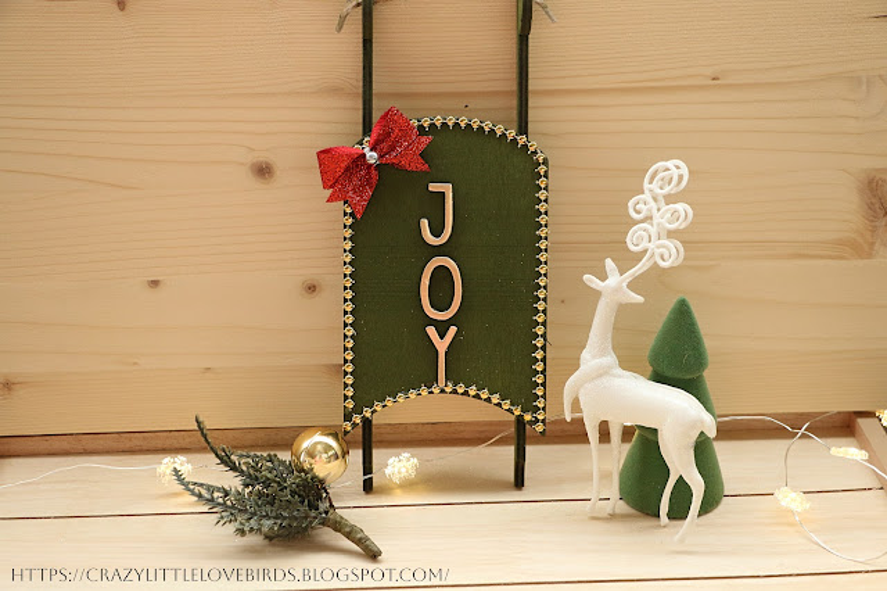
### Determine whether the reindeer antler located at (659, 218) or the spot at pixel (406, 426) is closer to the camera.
Of the reindeer antler located at (659, 218) and the spot at pixel (406, 426), nearest the camera position is the reindeer antler located at (659, 218).

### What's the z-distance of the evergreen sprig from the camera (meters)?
The range from the camera to the evergreen sprig is 0.703 m.

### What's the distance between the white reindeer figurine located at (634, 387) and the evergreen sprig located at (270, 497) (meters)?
The distance separating the white reindeer figurine located at (634, 387) and the evergreen sprig located at (270, 497) is roughly 0.191 m.

